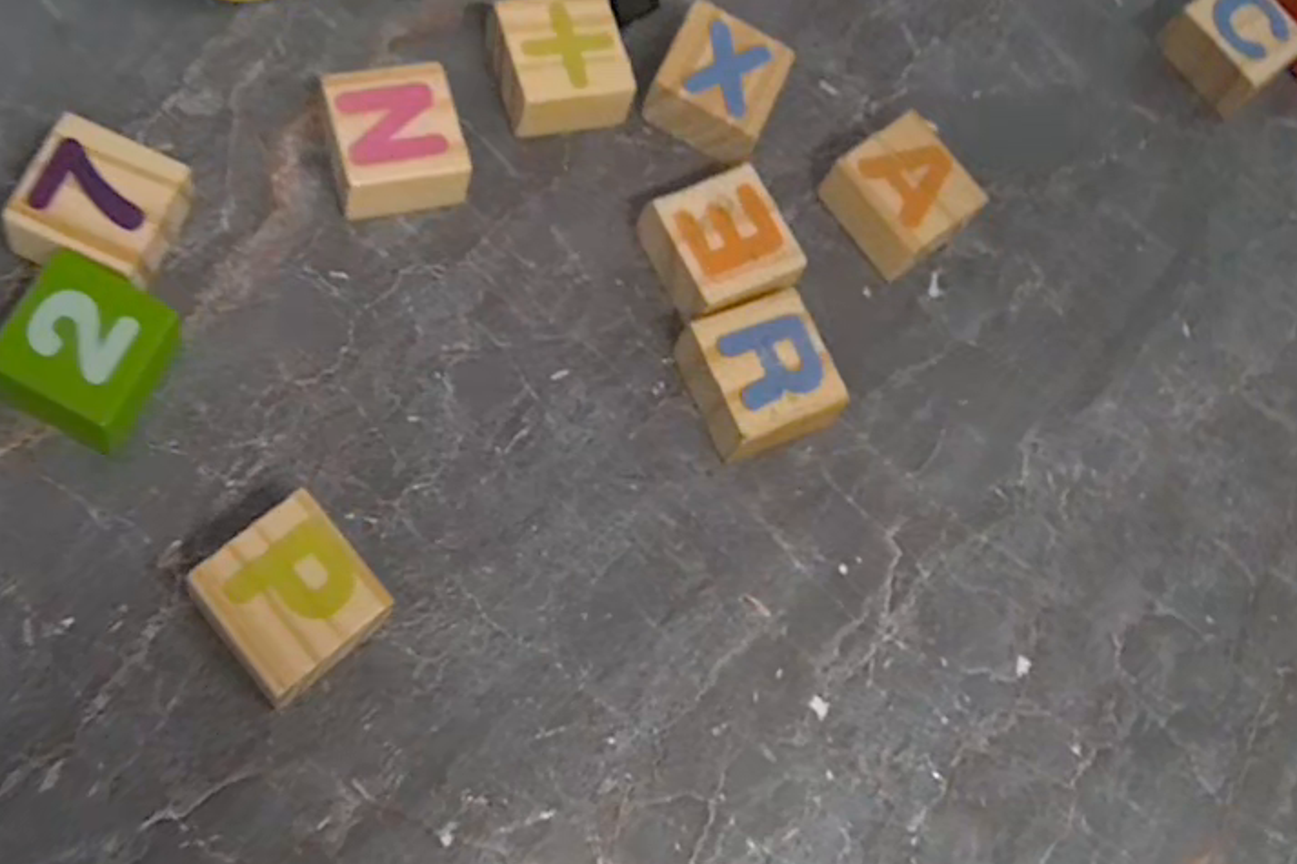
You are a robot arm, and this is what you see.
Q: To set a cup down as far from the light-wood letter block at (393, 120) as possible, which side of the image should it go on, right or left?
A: right
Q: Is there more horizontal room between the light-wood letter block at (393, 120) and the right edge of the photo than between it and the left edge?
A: yes
